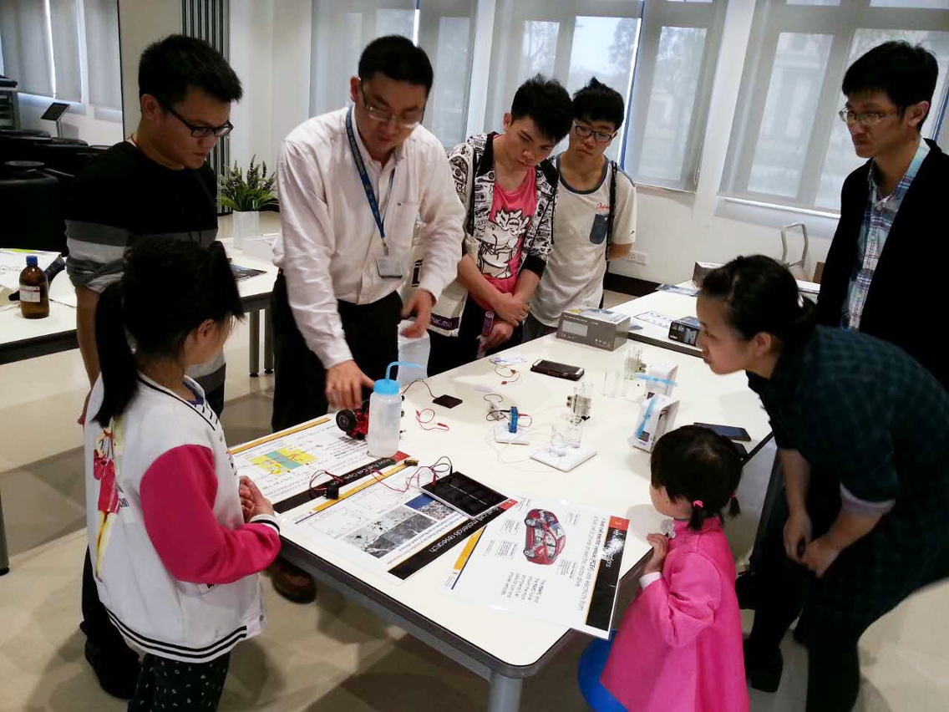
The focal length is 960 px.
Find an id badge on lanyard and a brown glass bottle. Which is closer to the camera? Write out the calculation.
Id badge on lanyard: pixel (386, 261), depth ~ 236.9 cm
Brown glass bottle: pixel (33, 291), depth ~ 268.4 cm
Comparison: 236.9 < 268.4
Answer: id badge on lanyard
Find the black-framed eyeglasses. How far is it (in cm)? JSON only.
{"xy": [202, 129], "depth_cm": 202.4}
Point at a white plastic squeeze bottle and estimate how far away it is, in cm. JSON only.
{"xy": [385, 414], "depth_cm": 202.6}
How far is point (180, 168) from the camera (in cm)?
209.0
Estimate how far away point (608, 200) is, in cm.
311.5
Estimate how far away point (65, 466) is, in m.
3.187
